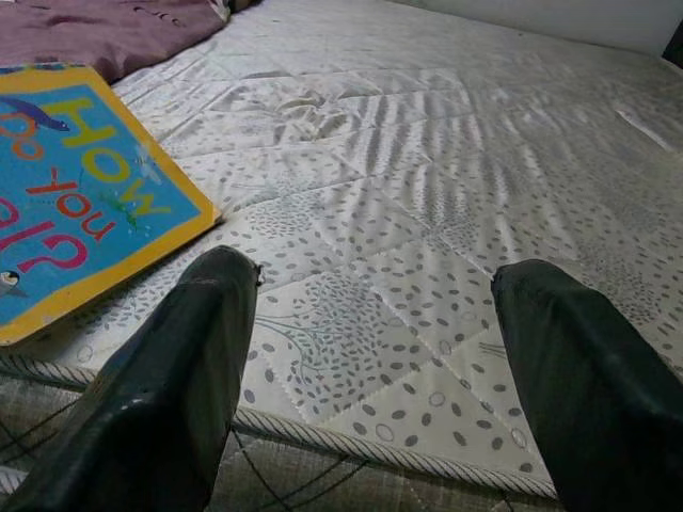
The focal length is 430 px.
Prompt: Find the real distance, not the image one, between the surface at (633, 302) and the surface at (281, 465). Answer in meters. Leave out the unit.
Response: 0.321

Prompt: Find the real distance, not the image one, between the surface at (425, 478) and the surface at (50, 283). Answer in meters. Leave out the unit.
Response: 0.235

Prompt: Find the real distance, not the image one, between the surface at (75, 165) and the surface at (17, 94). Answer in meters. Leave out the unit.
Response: 0.060

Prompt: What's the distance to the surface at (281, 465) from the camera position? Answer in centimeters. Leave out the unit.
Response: 22.7

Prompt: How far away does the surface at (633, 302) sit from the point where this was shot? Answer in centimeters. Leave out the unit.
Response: 36.8

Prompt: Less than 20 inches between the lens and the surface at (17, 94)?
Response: yes

